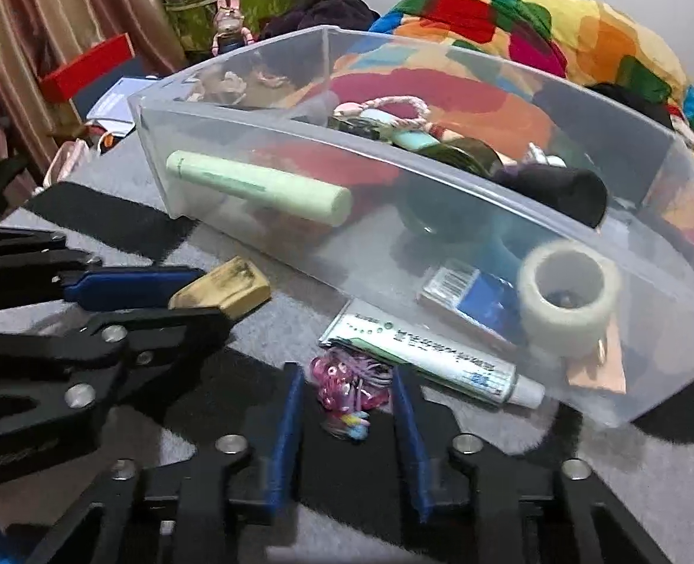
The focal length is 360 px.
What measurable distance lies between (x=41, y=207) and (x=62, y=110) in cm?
92.1

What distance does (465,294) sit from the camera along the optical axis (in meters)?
0.110

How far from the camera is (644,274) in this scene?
6.6 centimetres

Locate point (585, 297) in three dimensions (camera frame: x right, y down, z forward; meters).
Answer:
(0.064, 0.004, 0.082)

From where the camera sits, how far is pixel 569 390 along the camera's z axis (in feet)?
0.363

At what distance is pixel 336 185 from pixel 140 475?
97 millimetres

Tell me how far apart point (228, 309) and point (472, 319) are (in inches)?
3.55

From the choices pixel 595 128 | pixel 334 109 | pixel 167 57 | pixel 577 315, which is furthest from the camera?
pixel 167 57

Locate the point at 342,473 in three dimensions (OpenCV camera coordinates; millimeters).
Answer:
(-1, 60, 104)

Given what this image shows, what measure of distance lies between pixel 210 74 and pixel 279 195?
99mm

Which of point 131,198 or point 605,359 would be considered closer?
point 605,359

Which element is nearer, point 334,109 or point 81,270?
point 81,270

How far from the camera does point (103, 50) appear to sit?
28.23 inches

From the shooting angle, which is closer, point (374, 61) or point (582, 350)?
point (582, 350)

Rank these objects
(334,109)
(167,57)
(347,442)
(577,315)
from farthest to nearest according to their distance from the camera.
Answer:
(167,57) > (334,109) > (347,442) > (577,315)

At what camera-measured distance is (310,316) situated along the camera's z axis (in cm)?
14.6

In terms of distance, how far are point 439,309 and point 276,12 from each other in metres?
1.783

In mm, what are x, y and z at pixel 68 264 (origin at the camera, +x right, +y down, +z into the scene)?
(-109, -7, 112)

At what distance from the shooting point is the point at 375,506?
0.319 ft

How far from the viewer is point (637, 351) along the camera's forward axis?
0.081m

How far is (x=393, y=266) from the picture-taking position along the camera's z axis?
121mm

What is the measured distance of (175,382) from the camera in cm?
12.5

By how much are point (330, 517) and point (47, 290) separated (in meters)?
0.135
